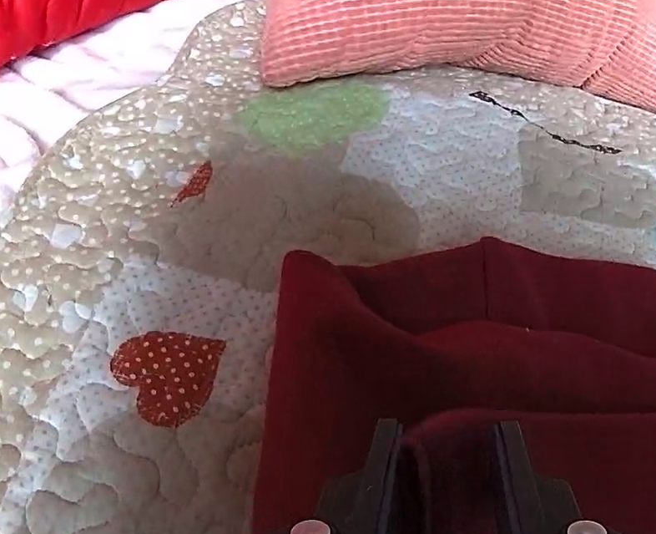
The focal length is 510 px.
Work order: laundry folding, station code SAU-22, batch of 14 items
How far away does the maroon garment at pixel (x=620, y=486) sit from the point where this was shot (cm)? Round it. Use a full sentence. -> The maroon garment at pixel (x=620, y=486) sits 14cm from the camera.
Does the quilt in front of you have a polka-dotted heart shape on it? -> Yes, it does.
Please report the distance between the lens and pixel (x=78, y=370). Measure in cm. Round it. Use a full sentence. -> The z-distance from the camera to pixel (x=78, y=370) is 18cm.
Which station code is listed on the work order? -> The station code listed is SAU-22.
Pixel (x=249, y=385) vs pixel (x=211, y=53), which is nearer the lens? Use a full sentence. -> Comparing pixel (x=249, y=385) with pixel (x=211, y=53), the nearer to the camera is pixel (x=249, y=385).
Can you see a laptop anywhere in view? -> No, there is no laptop in view.
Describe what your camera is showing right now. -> A dark red piece of fabric lies on a patterned, quilted cover beneath the gripper's two fingers, with a ribbed pink cushion-like item at the top and something bright red in the upper left corner.
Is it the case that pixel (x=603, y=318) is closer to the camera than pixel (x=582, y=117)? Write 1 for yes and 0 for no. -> 1
